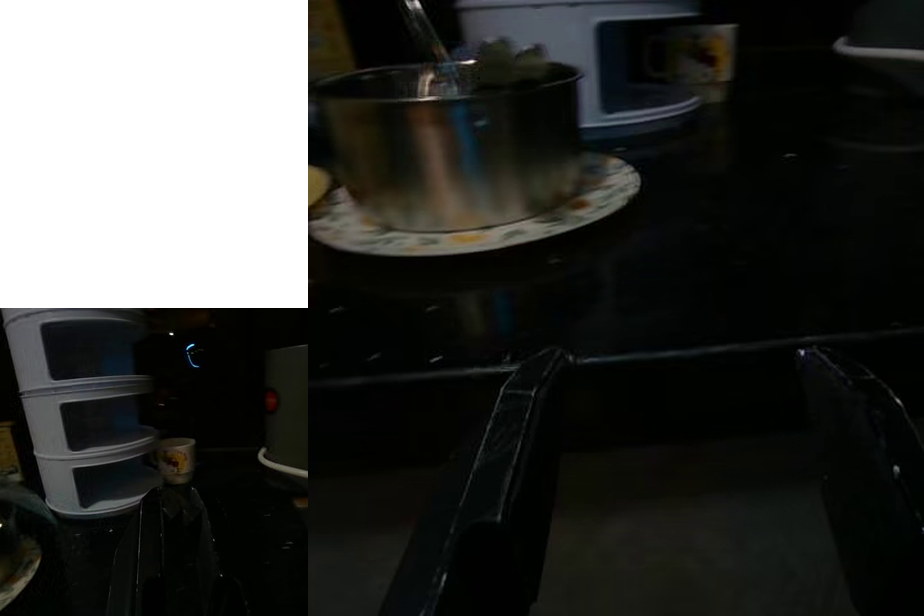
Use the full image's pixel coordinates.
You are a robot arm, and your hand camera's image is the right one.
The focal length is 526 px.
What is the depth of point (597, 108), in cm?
47.1
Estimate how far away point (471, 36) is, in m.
0.480
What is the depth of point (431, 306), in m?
0.231
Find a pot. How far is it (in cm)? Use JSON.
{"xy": [446, 146], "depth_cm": 25.9}
